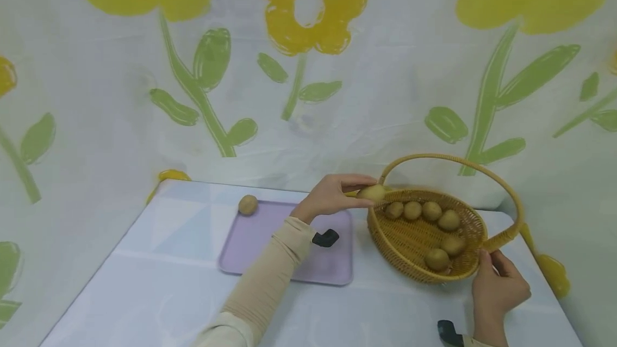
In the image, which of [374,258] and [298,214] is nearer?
[298,214]

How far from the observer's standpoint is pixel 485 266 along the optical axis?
18.68 inches

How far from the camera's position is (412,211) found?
0.648 metres

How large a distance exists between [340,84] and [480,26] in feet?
0.813

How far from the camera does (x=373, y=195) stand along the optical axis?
0.490 meters

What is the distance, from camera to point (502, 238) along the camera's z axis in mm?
480

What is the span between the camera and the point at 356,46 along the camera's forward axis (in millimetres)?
456

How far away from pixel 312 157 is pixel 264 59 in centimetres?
27.9

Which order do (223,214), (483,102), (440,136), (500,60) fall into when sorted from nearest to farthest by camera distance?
(500,60) < (483,102) < (440,136) < (223,214)

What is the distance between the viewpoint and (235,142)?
25.45 inches

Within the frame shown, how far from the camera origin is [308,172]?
700 millimetres

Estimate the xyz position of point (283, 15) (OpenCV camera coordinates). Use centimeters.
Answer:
(-4.3, -30.5, 43.7)

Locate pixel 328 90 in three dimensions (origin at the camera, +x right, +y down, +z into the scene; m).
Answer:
(0.041, -0.188, 0.520)

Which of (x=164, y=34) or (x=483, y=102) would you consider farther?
(x=483, y=102)

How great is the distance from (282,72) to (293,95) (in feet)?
0.192

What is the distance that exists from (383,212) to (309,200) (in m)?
0.290

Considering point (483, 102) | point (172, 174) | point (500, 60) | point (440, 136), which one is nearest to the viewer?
point (500, 60)

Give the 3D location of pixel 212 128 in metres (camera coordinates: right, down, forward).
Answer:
(-0.234, -0.123, 0.618)

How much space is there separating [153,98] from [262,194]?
1.209 ft

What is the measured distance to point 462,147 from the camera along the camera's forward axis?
0.583 metres

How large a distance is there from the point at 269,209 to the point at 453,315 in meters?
0.477

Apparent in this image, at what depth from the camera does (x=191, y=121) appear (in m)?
0.606

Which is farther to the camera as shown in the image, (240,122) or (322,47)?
(240,122)
